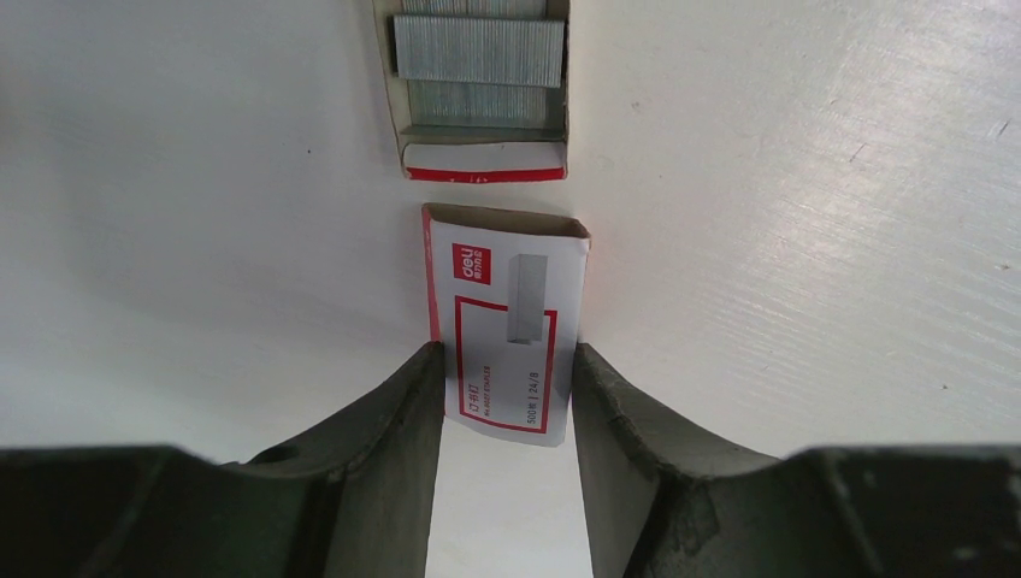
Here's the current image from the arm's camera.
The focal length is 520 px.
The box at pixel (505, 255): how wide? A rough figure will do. about 4 cm
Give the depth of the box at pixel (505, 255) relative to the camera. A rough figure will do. about 12 cm
